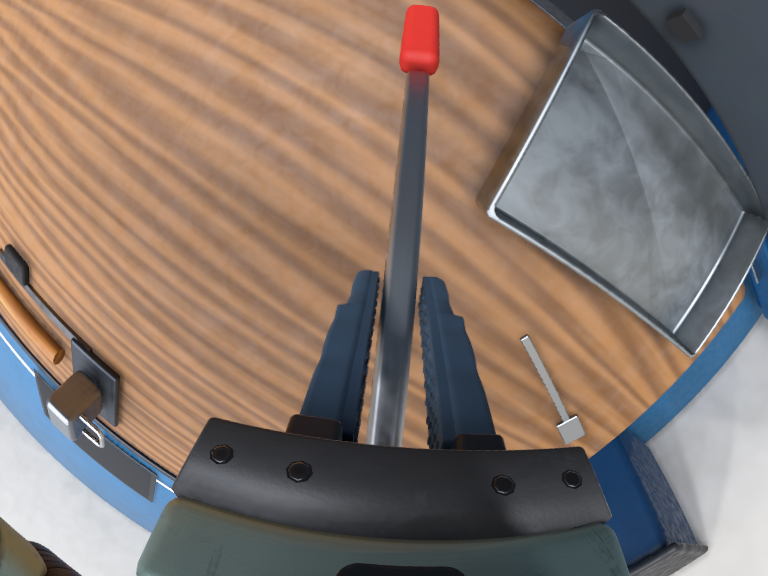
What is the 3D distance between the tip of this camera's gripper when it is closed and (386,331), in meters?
0.028

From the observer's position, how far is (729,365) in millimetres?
1401

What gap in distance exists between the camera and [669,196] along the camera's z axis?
1.227 ft

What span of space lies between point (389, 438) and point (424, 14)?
0.290 meters

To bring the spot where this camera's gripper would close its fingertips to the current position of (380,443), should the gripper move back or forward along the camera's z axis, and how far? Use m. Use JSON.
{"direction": "back", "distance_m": 0.034}

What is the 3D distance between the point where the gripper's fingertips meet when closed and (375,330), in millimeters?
351

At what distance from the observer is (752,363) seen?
1221 mm

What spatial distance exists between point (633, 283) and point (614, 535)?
1.763 feet

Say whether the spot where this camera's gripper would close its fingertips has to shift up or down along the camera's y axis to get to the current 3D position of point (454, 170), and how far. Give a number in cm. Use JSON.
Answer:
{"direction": "up", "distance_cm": 15.1}

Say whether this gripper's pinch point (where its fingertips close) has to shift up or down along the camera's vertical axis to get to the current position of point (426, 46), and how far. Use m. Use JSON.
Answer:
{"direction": "up", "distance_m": 0.166}

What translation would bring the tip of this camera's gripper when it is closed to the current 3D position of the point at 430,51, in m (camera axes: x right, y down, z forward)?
(0.024, -0.161, 0.020)

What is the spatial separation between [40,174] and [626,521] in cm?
243.4

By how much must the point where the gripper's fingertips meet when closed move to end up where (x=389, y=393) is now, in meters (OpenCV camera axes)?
(-0.005, 0.045, -0.028)

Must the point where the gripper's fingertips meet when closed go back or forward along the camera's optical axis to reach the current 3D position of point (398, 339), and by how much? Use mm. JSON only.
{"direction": "back", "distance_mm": 21}

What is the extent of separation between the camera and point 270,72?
1.208 ft

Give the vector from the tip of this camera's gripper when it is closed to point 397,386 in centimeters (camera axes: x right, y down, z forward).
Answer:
(-0.2, 4.2, -2.7)

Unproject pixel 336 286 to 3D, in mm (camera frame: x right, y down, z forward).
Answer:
(-69, -2, 488)

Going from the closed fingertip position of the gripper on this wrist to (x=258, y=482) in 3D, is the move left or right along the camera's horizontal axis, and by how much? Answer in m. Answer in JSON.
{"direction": "left", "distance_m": 0.029}

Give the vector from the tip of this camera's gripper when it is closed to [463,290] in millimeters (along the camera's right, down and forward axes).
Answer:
(106, 3, 307)

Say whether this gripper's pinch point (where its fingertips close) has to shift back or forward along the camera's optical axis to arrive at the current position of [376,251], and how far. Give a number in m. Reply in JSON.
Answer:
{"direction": "forward", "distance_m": 0.293}
